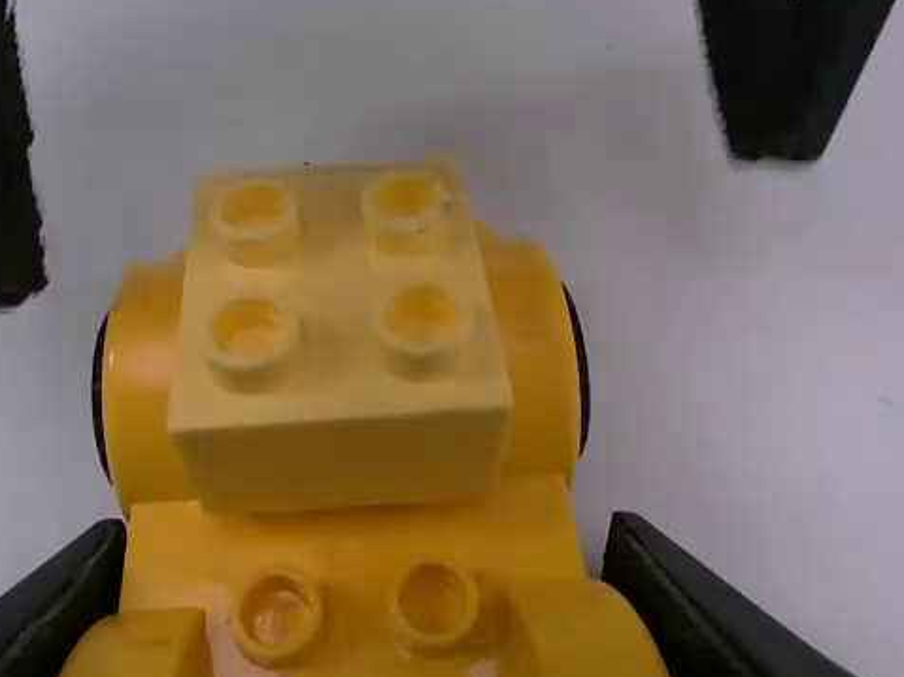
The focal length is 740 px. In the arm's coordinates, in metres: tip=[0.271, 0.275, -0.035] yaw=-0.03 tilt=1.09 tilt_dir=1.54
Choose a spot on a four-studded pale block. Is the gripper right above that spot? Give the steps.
Four-studded pale block: pixel (340, 340)
Going straight down, the gripper lands at: (371, 560)
Gap right in the image ≈ -0.003 m
Gap up in the image ≈ 0.013 m
Image right, in the arm's axes = (cos(yaw), sin(yaw)) = (cos(-0.03), sin(-0.03)) = (1.000, -0.030)
Image up, in the arm's axes = (-sin(yaw), cos(yaw)) = (0.030, 1.000)
Move = gap right * image right + gap up * image up = -0.003 * (1.000, -0.030) + 0.013 * (0.030, 1.000) = (-0.003, 0.013) m
New position = tip + move = (0.271, 0.275) + (-0.003, 0.013) = (0.268, 0.288) m
Distance to move = sqrt((-0.003)^2 + 0.013^2) = 0.013 m
Lined up (within 0.02 m)? 0.013 < 0.02, so yes
